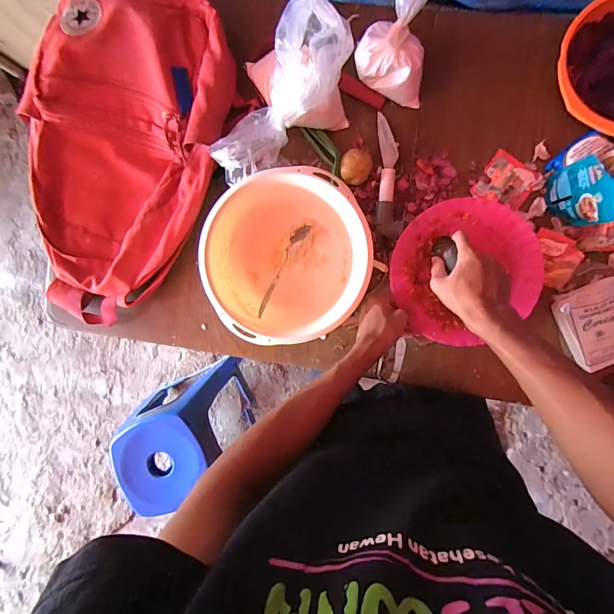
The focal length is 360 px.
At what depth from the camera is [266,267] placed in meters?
0.62

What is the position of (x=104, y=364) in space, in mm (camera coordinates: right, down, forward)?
(-830, 233, 1445)

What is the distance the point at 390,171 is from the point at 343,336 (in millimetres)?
278

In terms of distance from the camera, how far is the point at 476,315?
42.9 centimetres

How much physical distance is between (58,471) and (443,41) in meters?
1.87

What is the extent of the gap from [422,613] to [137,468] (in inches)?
36.64

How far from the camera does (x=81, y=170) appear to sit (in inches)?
23.97

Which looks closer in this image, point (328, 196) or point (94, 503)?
point (328, 196)

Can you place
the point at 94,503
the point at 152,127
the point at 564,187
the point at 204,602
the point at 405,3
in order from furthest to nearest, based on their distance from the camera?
the point at 94,503 > the point at 152,127 > the point at 564,187 > the point at 405,3 > the point at 204,602

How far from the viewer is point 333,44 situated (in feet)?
1.53

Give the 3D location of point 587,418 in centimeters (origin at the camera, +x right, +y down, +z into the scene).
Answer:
(23.3, 9.2, 30.5)

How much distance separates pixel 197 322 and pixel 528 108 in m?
0.65

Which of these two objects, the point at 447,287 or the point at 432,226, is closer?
the point at 447,287

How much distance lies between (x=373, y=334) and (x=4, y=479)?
1.88 metres

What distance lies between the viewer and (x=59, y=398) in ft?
4.76

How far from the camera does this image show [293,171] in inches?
20.17

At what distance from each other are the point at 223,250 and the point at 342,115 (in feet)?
0.96

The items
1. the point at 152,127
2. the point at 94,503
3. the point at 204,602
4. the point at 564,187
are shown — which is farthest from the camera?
the point at 94,503

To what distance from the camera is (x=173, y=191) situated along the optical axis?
1.904 feet

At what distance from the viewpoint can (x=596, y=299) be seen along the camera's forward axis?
53.2 cm

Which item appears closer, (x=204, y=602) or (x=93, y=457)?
(x=204, y=602)

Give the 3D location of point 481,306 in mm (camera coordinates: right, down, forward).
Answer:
(206, -1, 429)

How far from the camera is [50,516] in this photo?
1475 millimetres
